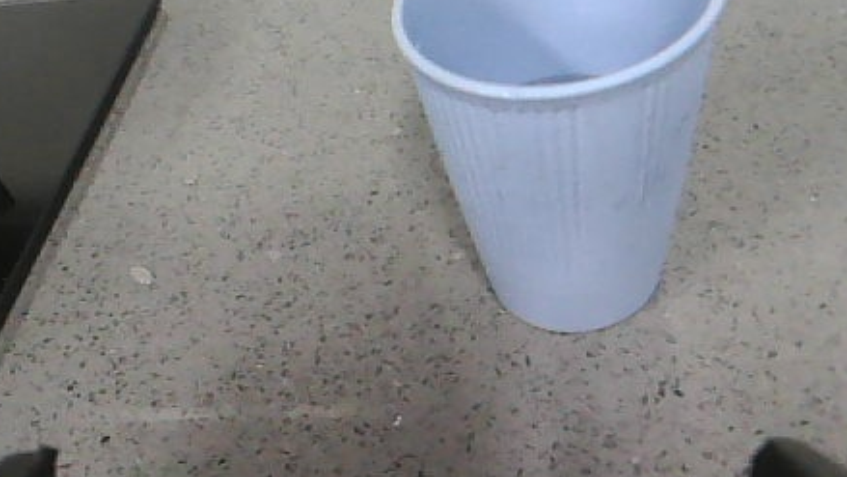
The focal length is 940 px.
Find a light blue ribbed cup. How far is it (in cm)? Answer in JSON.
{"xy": [554, 26], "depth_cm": 27.9}
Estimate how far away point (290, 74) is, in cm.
42.2
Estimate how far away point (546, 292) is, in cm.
27.9
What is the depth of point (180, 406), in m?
0.307
